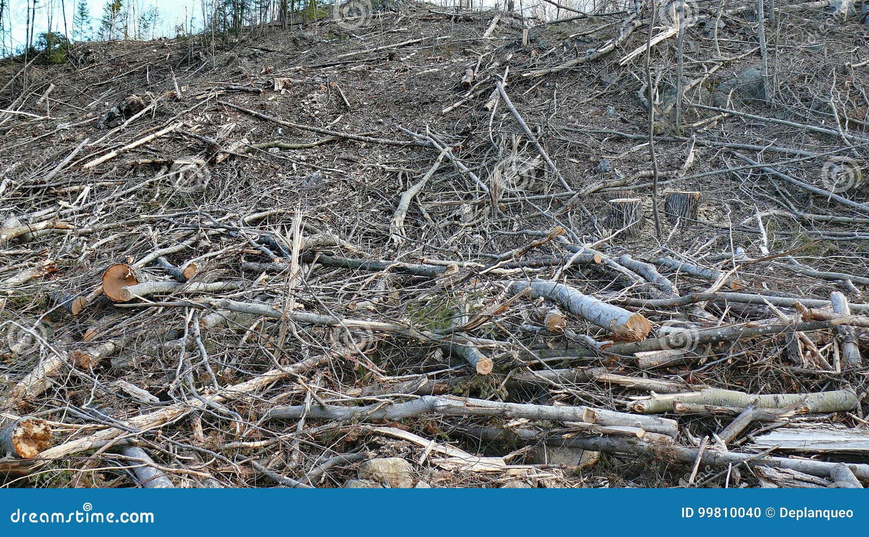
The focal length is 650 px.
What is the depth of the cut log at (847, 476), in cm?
290.4
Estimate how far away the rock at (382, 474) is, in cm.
300.2
